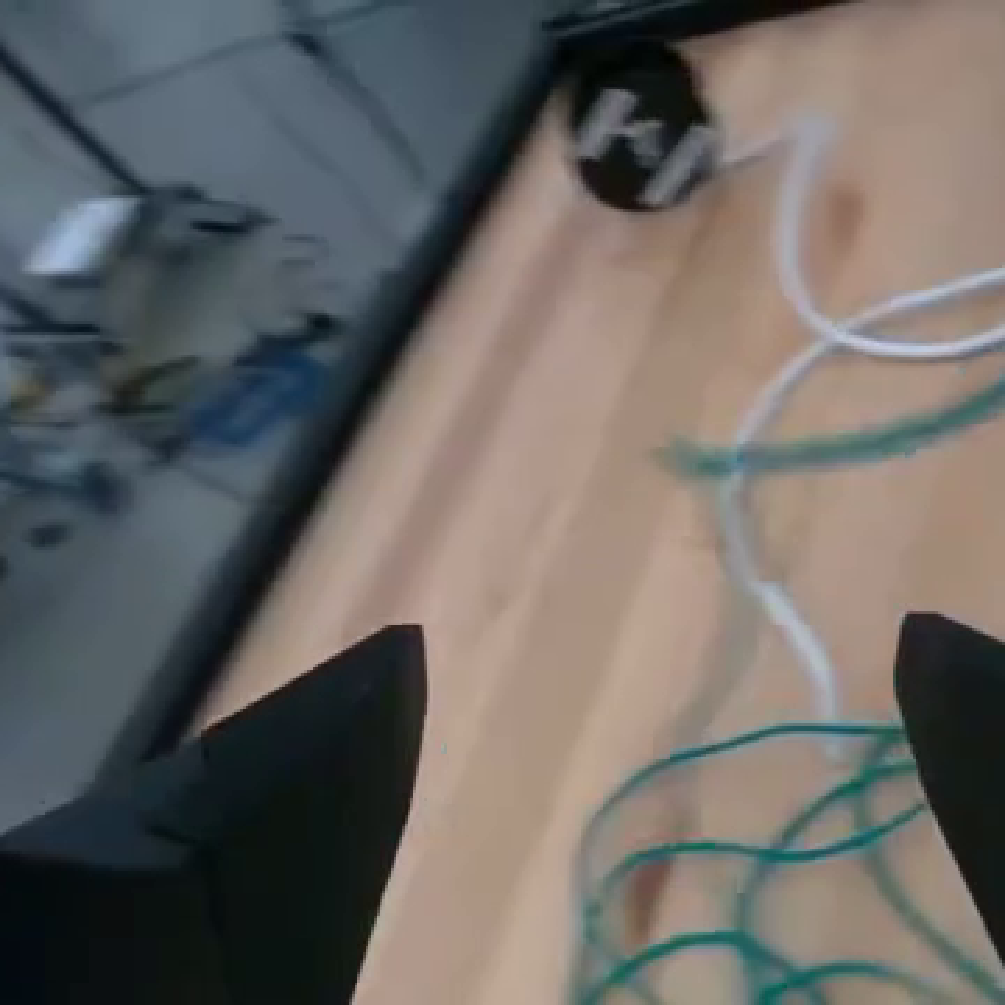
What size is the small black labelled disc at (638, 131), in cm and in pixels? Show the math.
True size: about 7.0 cm
Edges: (605, 56), (671, 204)
Size in the image = sqrt((671 - 605)^2 + (204 - 56)^2) = 162 px
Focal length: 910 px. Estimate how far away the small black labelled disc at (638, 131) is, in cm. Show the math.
Depth = focal length * true size / size in the image = 910 * 7.0 / 162 = 39.3 cm
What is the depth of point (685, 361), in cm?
36.7
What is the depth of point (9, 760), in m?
1.710
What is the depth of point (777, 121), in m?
0.428
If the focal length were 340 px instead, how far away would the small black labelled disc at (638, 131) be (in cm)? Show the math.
Depth = focal length * true size / size in the image = 340 * 7.0 / 162 = 14.7 cm
